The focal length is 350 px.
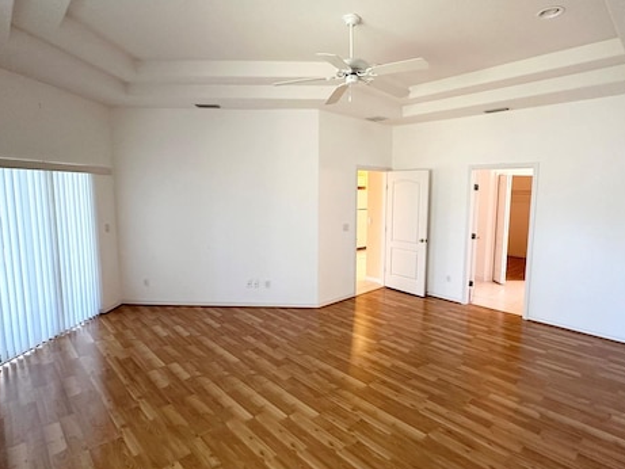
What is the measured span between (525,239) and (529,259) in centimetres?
562

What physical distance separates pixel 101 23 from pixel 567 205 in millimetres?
5346

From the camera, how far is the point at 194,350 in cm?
386

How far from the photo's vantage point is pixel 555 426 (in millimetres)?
2455

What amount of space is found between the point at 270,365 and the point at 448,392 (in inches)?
65.9

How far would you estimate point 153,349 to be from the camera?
3914 millimetres

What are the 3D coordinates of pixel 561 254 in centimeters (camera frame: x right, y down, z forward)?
(321, 25, 419)

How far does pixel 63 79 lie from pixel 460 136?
16.3ft

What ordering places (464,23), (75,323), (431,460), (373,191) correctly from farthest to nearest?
1. (373,191)
2. (75,323)
3. (464,23)
4. (431,460)

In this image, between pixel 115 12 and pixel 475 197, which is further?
pixel 475 197

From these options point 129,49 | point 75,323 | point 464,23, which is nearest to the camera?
point 464,23

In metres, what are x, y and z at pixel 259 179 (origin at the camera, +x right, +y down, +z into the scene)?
(-0.73, -0.79, 5.01)

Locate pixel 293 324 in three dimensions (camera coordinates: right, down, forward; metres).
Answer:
(-0.22, 1.16, 4.53)

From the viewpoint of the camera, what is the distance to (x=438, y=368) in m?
3.35

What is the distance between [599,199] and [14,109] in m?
6.32

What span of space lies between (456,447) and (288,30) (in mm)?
3601

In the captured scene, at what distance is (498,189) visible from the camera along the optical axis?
6.51 metres

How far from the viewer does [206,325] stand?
454 cm

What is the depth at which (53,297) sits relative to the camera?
4259 millimetres

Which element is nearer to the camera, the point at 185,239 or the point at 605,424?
the point at 605,424

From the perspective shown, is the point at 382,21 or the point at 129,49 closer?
the point at 382,21

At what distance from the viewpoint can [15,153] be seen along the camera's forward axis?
11.9 ft

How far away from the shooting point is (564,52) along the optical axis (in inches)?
127
